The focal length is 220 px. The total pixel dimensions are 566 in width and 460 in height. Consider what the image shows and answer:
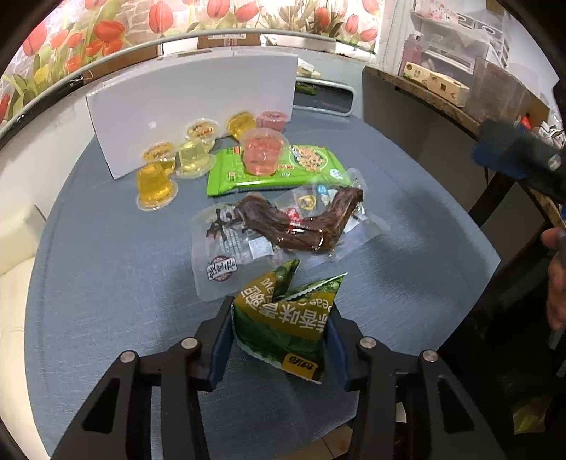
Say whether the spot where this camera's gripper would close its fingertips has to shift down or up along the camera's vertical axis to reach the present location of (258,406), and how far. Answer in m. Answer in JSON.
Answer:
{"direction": "down", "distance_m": 0.058}

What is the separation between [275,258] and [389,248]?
104 mm

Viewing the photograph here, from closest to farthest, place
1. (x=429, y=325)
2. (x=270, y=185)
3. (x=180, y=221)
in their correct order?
(x=429, y=325), (x=180, y=221), (x=270, y=185)

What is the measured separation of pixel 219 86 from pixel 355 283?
264 millimetres

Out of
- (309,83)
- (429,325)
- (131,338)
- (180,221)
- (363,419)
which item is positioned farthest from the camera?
(309,83)

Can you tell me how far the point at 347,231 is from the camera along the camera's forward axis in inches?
6.90

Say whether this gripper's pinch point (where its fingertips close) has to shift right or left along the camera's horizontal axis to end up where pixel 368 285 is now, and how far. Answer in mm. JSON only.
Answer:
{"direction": "right", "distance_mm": 67}

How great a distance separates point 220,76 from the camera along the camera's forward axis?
0.198 metres

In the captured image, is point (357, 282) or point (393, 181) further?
point (393, 181)

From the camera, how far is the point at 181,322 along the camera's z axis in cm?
12.4

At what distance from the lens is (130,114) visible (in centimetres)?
16.5

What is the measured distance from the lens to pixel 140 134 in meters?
0.192

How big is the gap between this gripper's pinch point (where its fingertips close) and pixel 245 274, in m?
0.029

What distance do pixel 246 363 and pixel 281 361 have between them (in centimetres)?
2.7

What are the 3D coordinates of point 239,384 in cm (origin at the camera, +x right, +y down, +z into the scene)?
(-2.3, 8.1, 10.6)

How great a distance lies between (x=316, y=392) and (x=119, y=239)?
0.644 feet

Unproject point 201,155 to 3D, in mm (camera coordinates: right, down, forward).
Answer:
(-83, -95, 208)

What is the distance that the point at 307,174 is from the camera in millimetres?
207

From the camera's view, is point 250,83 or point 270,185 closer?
point 270,185

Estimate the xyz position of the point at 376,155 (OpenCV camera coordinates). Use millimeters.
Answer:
(143, -131, 279)

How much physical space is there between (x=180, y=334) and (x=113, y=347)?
0.055m

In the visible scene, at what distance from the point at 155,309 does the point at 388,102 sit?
1027 mm

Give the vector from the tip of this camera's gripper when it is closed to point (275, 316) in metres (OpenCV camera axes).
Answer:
(-0.001, -0.003, -0.039)

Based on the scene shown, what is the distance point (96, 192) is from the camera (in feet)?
0.632

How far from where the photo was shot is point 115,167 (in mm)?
197

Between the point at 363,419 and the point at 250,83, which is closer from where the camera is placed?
the point at 363,419

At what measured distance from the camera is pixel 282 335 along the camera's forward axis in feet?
0.306
